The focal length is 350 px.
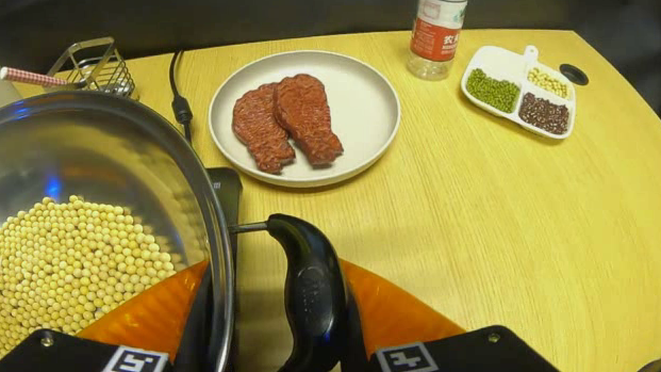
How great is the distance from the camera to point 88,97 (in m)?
0.157

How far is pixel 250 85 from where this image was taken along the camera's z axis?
389 mm

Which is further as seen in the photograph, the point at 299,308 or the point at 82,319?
the point at 82,319

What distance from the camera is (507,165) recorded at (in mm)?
343

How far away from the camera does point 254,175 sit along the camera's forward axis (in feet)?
1.046

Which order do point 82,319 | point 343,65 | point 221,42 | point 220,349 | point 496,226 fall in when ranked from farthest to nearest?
point 221,42, point 343,65, point 496,226, point 82,319, point 220,349

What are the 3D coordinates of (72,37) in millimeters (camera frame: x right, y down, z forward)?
(-392, -245, 365)

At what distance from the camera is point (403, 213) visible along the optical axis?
12.52 inches

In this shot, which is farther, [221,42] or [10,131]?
[221,42]

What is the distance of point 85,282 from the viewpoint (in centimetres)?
15.4

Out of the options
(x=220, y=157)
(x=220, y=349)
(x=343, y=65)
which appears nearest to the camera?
(x=220, y=349)

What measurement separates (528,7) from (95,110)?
2.198 feet

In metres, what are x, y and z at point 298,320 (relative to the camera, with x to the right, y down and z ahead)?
(-0.008, 0.049, 0.101)

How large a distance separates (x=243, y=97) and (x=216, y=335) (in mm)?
323

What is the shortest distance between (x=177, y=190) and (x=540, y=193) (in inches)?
13.48

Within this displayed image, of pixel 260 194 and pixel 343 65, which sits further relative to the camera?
pixel 343 65

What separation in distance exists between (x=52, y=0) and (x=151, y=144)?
42.4 centimetres

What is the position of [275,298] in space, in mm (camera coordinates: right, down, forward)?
(-41, 108, 269)

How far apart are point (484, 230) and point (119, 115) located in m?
0.314

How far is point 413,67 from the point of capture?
1.392 feet

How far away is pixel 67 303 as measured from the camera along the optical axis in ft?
0.468

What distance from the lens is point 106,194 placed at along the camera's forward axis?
18.8 cm

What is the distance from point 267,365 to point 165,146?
0.674ft
